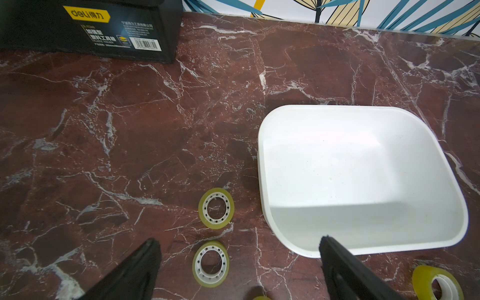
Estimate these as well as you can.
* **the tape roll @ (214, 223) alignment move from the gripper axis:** left 3.2 centimeters, down 8.4 centimeters
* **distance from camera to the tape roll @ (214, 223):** 21.0 centimeters
